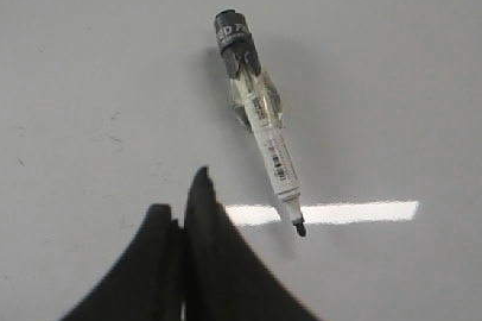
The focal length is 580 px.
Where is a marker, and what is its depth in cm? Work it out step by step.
Pixel: (257, 105)
Opposite edges: (226, 11), (301, 236)
Apparent size = sqrt((301 - 226)^2 + (236 - 11)^2) = 237 px
Real size: about 13.4 cm
Distance = focal length * real size / apparent size = 580 * 13.4 / 237 = 32.8 cm
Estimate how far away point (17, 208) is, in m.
0.343
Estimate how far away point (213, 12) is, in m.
0.373
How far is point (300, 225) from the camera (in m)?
0.331
